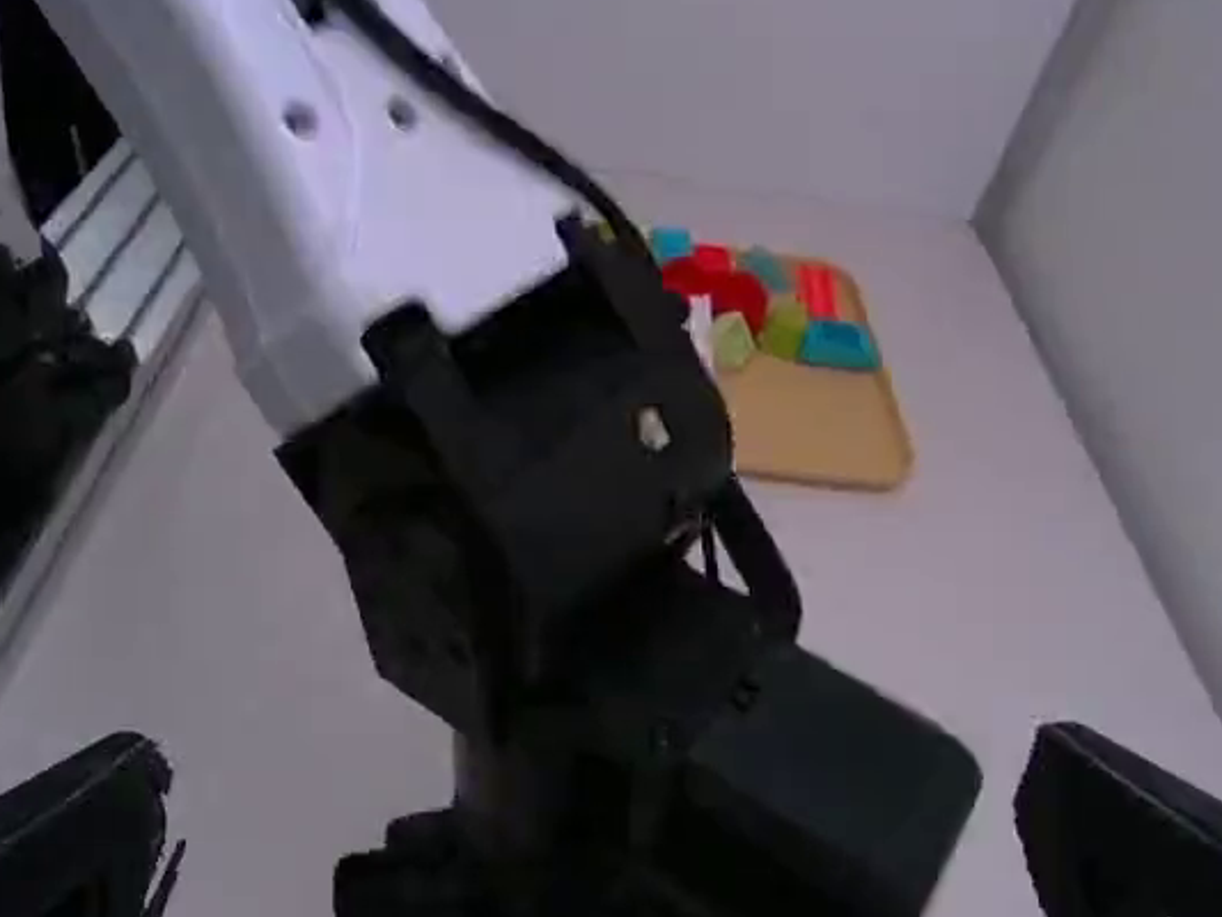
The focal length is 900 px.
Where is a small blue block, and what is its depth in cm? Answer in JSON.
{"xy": [831, 342], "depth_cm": 69.3}
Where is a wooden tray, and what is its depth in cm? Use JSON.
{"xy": [821, 427], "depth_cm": 65.0}
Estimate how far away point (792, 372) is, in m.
0.691
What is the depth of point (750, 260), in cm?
76.2
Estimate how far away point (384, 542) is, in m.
0.167
